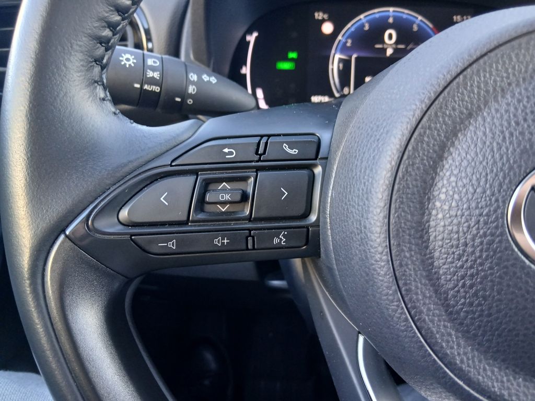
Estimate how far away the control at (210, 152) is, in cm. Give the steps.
Endpoints: (172, 162), (259, 157)
True size ≈ 3.1 cm
Apparent size = sqrt((259 - 172)^2 + (162 - 157)^2) = 87 px
Focal length ≈ 400 px
Depth = focal length * true size / apparent size = 400 * 3.1 / 87 = 14.3 cm
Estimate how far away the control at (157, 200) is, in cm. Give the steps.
Endpoints: (118, 212), (189, 208)
True size ≈ 2.6 cm
Apparent size = sqrt((189 - 118)^2 + (212 - 208)^2) = 71 px
Depth = focal length * true size / apparent size = 400 * 2.6 / 71 = 14.6 cm
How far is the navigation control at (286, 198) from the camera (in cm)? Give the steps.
Endpoints: (254, 195), (311, 194)
True size ≈ 2.1 cm
Apparent size = sqrt((311 - 254)^2 + (195 - 194)^2) = 57 px
Depth = focal length * true size / apparent size = 400 * 2.1 / 57 = 14.7 cm
